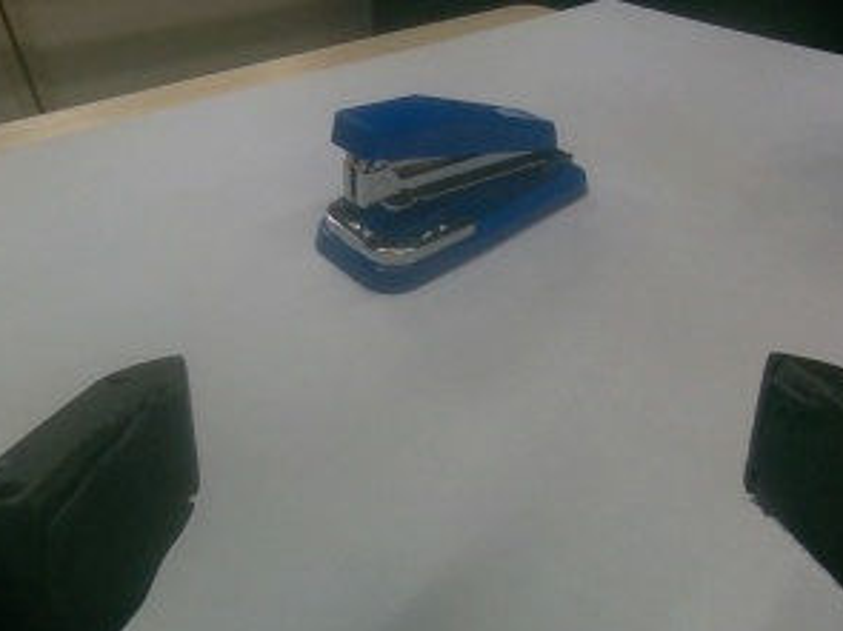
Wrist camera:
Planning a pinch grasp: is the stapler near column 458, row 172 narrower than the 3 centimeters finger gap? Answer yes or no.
no
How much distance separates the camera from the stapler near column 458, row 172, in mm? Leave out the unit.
264
